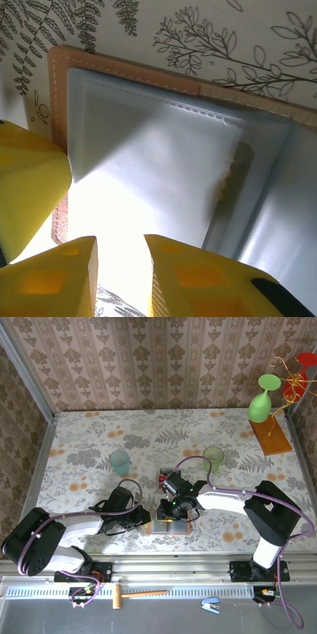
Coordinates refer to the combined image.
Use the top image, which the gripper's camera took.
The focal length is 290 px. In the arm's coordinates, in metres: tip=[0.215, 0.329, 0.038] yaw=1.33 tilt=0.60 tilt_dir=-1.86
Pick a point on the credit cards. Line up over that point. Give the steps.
Credit cards: at (235, 172)
Spot straight below the gripper: (148, 217)
Offset right in the image ≈ 0.027 m
Offset up in the image ≈ 0.028 m
Image right, in the arm's axes = (cos(yaw), sin(yaw)) = (cos(1.33), sin(1.33)) = (0.238, 0.971)
Image up, in the arm's axes = (-sin(yaw), cos(yaw)) = (-0.971, 0.238)
Move = offset right * image right + offset up * image up = 0.027 * (0.238, 0.971) + 0.028 * (-0.971, 0.238) = (-0.021, 0.033) m
New position = tip + move = (0.215, 0.329) + (-0.021, 0.033) = (0.194, 0.362) m
Length of the move = sqrt((-0.021)^2 + 0.033^2) = 0.039 m
Lined up to begin with (within 0.02 m)? 0.039 >= 0.02, so no
